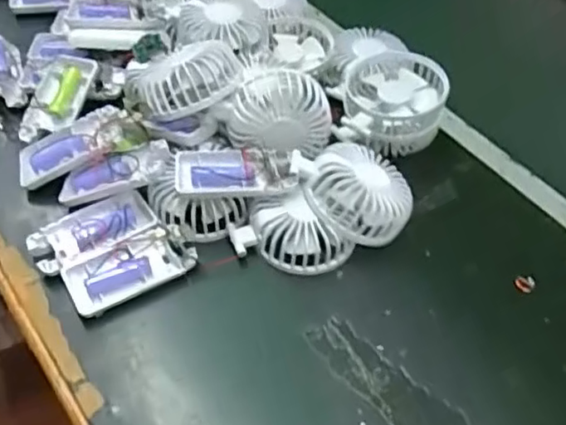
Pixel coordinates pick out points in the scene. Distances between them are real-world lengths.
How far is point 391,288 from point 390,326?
0.032 meters

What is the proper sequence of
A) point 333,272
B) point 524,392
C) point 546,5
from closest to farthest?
point 524,392 < point 333,272 < point 546,5

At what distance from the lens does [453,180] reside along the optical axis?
21.21 inches

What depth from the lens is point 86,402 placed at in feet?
1.318

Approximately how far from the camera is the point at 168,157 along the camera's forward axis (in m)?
0.489

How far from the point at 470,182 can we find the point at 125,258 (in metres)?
0.303

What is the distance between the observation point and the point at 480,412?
0.414 metres

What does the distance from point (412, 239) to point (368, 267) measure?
1.87 inches

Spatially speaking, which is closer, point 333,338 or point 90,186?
point 333,338

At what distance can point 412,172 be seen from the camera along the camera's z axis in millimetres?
539

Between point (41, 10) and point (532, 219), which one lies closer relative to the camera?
point (532, 219)

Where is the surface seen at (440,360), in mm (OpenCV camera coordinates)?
(113, 107, 437)

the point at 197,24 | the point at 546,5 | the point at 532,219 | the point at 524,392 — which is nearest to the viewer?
the point at 524,392

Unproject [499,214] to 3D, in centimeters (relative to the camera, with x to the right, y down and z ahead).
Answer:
(18.6, 0.2, 52.1)

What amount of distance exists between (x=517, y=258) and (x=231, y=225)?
0.765ft

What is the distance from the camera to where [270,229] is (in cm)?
46.8

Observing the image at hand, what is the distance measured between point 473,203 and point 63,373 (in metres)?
0.354

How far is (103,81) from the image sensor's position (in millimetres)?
580

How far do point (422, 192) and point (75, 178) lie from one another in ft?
0.958

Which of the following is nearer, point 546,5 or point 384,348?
point 384,348

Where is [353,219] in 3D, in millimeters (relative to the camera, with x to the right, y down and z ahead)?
(53, 5, 453)

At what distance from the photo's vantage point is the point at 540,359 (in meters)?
0.444

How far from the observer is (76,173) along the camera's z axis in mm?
498
